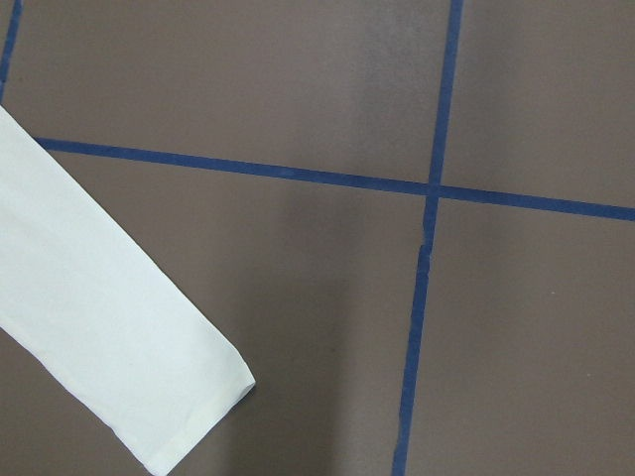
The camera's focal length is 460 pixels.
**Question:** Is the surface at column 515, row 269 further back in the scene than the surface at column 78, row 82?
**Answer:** No

